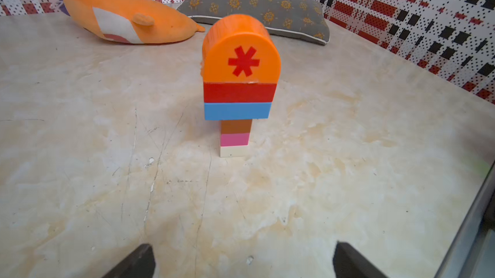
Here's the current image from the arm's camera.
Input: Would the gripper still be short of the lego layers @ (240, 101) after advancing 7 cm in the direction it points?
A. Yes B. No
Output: A. Yes
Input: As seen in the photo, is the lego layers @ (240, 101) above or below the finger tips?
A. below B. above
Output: B. above
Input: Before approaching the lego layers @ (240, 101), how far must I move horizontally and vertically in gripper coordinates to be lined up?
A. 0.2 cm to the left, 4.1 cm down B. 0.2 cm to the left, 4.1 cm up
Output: B. 0.2 cm to the left, 4.1 cm up
